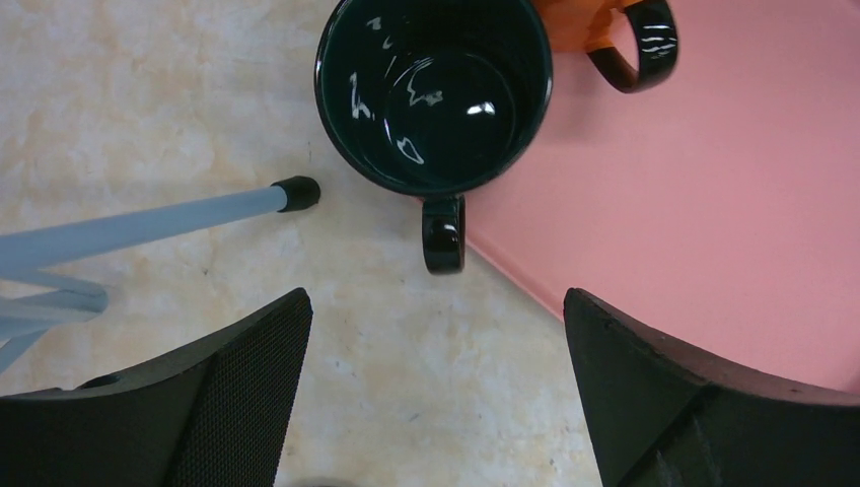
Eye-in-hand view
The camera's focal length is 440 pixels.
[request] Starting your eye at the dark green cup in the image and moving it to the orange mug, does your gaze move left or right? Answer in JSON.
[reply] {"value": "right"}
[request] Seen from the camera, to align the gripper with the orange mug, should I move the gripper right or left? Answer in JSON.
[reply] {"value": "right"}
